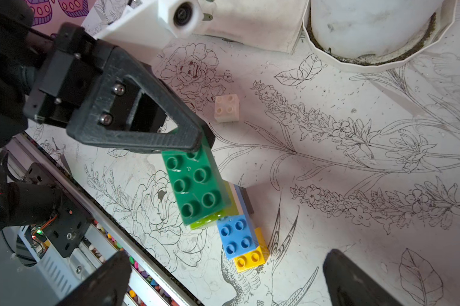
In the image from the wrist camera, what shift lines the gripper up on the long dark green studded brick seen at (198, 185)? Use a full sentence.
Lining the jaws up with the long dark green studded brick seen at (198, 185) requires a translation of 2.0 centimeters left and 0.6 centimeters up.
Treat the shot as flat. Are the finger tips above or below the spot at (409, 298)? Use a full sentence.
The finger tips appear above the spot at (409, 298) in the shot.
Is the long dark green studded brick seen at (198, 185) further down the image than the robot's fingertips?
No.
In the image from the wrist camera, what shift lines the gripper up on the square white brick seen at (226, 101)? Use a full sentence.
Lining the jaws up with the square white brick seen at (226, 101) requires a translation of 0.2 centimeters left and 1.3 centimeters up.
